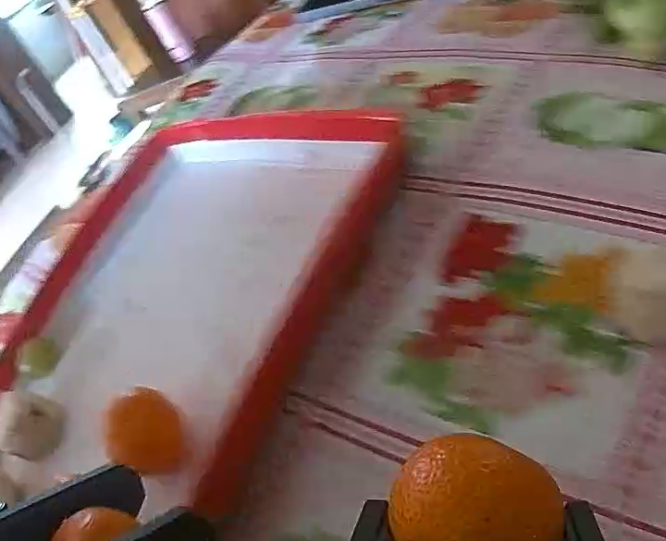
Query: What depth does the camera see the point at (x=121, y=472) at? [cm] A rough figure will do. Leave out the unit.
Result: 16
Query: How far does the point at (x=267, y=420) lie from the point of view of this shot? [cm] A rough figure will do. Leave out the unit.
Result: 21
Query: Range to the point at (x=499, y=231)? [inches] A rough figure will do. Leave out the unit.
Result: 9
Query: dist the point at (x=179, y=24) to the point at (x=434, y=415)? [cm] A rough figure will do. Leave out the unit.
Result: 152
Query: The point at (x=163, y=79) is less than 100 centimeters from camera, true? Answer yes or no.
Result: No
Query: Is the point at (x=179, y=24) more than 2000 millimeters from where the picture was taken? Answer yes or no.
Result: No
